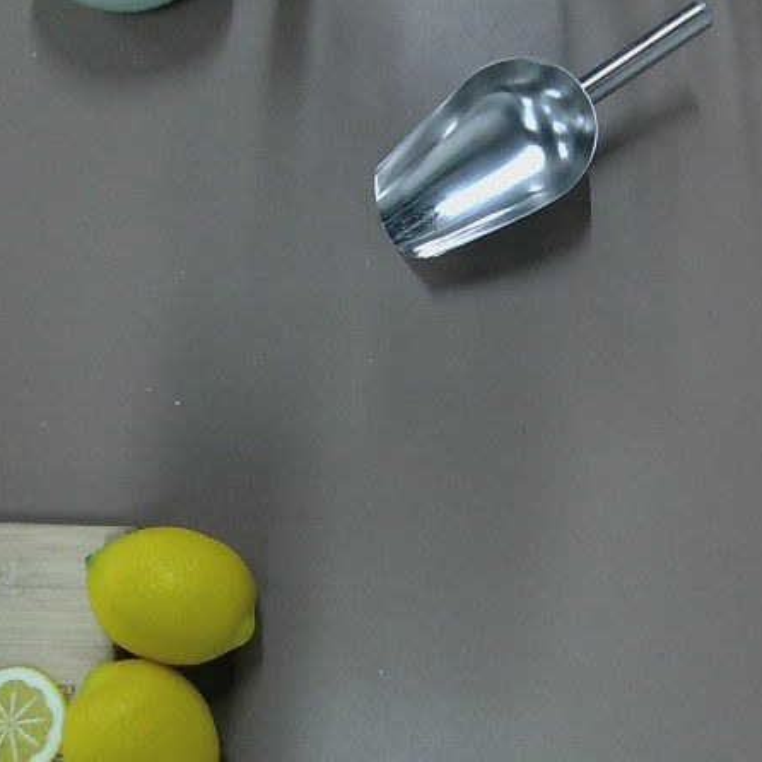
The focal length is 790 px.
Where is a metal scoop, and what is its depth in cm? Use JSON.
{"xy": [511, 139], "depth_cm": 49.8}
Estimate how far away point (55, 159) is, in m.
0.510
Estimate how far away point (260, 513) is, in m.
0.466
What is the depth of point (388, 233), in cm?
49.9
